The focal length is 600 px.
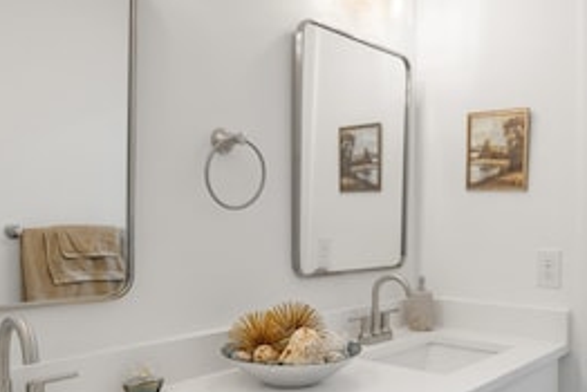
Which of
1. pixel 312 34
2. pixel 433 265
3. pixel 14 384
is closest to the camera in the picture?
pixel 14 384

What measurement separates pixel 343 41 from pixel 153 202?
0.85 metres

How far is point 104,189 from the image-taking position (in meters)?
1.32

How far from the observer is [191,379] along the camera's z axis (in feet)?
4.75

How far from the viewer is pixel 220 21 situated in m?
1.58

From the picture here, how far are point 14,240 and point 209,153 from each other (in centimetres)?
51

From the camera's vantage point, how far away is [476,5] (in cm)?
207

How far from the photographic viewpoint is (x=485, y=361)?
5.25 ft

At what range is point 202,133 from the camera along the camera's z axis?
153cm

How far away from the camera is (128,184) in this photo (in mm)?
1352

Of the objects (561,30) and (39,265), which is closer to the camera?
(39,265)

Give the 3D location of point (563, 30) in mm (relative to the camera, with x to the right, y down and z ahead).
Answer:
(858, -524, 1852)

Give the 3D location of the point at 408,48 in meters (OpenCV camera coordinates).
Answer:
(0.43, -0.55, 2.21)

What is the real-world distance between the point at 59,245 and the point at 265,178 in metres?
0.61

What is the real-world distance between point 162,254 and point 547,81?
131 centimetres

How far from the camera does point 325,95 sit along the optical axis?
72.5 inches

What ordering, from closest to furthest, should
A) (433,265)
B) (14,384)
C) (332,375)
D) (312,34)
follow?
(14,384) < (332,375) < (312,34) < (433,265)

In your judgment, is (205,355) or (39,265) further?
(205,355)

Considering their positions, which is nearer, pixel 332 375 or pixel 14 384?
pixel 14 384

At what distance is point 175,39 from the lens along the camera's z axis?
148 cm

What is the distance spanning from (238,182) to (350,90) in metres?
0.54

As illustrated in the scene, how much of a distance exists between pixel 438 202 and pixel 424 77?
1.54ft

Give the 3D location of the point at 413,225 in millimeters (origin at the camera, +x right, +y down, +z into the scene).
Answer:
(451, 108, 2197)
